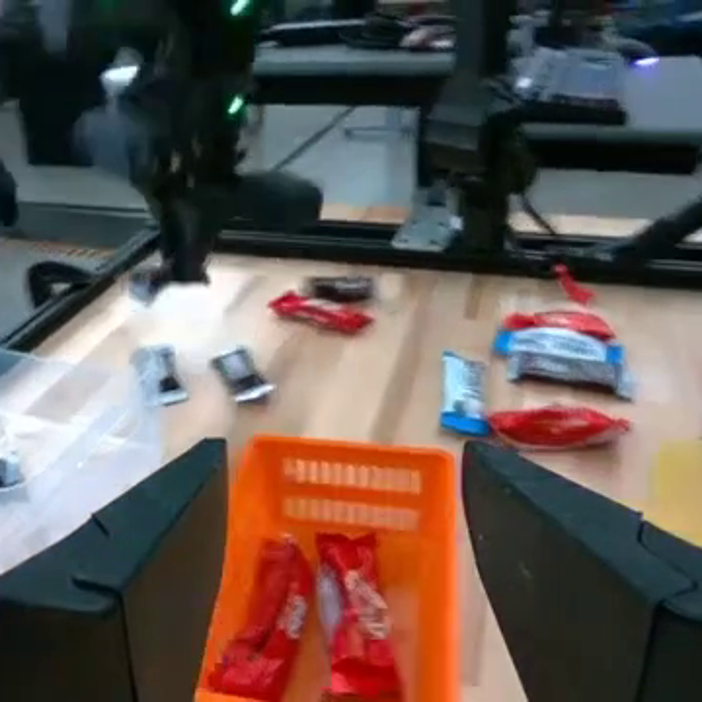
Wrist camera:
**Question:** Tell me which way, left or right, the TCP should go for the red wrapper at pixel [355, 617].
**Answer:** Right, that's it.

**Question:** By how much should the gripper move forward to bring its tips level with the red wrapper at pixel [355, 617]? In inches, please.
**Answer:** 5.5 inches from the fingertips.

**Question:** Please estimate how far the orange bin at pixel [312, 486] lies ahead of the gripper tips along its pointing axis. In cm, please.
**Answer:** 21.4 centimetres more.

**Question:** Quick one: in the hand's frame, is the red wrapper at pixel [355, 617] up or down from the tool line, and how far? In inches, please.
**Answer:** Shift 6.3 inches down.

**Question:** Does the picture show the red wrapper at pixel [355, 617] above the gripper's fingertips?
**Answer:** No.

